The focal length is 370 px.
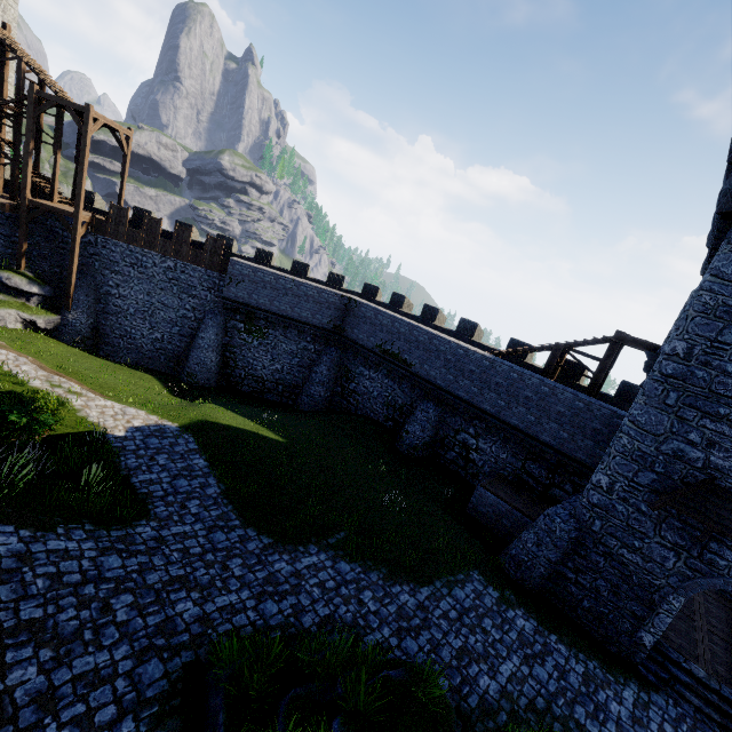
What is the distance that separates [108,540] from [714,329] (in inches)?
700

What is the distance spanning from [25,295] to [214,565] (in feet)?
76.9

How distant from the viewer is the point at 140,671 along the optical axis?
705cm

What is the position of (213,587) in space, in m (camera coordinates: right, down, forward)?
(-3.86, 5.60, 9.26)

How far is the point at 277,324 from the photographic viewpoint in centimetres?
2534

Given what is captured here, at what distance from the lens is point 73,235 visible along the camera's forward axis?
22.2m

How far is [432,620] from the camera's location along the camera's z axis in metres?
10.8

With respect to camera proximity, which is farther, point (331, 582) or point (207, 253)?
point (207, 253)

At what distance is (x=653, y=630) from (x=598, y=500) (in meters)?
4.00

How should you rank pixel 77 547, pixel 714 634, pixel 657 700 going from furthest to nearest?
pixel 714 634
pixel 657 700
pixel 77 547

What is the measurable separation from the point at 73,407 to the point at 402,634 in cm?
1464

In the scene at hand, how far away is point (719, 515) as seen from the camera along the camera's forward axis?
10.4 m

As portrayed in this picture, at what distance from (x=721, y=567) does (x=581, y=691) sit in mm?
5434

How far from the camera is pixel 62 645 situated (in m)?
6.89

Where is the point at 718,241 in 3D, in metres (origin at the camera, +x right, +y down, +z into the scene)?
(11.02, -3.88, 11.43)

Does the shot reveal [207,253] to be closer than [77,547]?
No

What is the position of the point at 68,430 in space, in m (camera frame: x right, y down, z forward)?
(-10.79, 2.34, 13.26)

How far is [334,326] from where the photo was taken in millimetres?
25016

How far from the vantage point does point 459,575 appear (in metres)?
12.7

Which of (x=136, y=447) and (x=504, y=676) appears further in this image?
(x=136, y=447)

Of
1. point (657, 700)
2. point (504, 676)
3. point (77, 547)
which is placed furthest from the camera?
point (657, 700)

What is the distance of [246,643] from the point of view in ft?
24.0

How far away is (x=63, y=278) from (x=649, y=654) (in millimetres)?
34961
